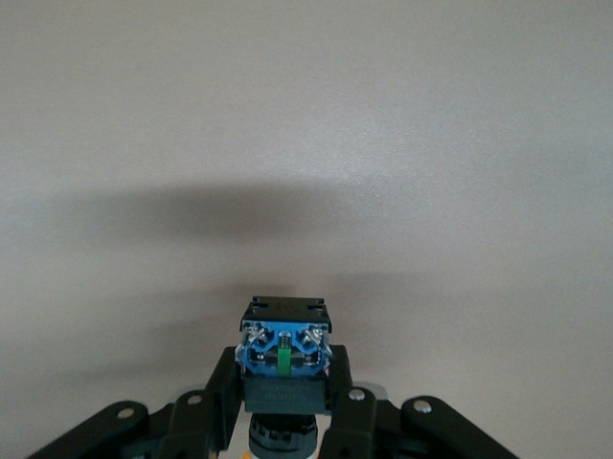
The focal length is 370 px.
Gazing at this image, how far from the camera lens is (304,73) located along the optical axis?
190 millimetres

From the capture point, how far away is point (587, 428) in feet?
0.71

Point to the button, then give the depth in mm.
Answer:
(285,356), 139 mm

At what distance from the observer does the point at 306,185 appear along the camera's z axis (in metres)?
0.20

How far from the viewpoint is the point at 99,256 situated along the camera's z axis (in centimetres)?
19.5

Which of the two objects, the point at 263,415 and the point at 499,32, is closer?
the point at 263,415

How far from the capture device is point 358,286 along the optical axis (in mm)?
203

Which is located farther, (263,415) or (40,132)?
(40,132)

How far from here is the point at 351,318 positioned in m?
0.20

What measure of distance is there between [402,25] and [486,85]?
0.05m

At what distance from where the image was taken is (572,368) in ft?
0.70

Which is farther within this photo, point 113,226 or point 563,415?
point 563,415

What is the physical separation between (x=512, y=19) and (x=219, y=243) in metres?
0.19

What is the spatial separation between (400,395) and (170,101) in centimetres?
20.4

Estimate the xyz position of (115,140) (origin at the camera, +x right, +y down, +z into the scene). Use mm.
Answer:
(-100, -47, 189)

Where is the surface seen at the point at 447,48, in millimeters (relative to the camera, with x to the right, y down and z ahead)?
(72, -95, 192)

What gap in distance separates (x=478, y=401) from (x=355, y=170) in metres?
0.15

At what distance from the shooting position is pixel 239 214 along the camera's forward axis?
19.6 centimetres
